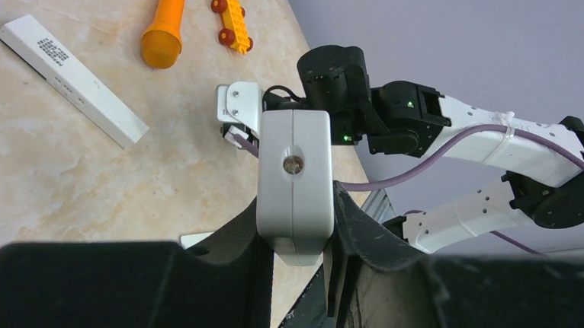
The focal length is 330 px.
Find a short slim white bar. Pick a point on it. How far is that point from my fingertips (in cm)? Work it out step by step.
Where the fingertips would meet: at (304, 188), depth: about 14.9 cm
Short slim white bar: at (26, 36), depth: about 30.1 cm
Forward = object depth - fingertip depth = 30.1 - 14.9 = 15.2 cm
Right of the fingertips: about -25.7 cm
Down from the fingertips: about -12.0 cm
Distance = sqrt(forward^2 + right^2 + down^2) = sqrt(15.2^2 + (-25.7)^2 + (-12.0)^2) = 32.2 cm
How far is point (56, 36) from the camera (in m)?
0.35
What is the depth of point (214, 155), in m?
0.48
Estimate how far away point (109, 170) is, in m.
0.35
